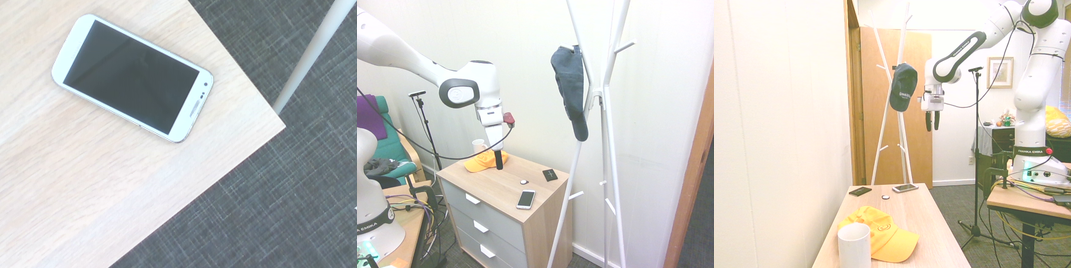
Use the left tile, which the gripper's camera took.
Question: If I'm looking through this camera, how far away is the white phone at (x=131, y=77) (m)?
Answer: 0.434 meters

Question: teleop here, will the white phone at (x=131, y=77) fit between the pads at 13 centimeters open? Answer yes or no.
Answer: yes

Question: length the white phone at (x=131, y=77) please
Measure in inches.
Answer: 5.1 inches

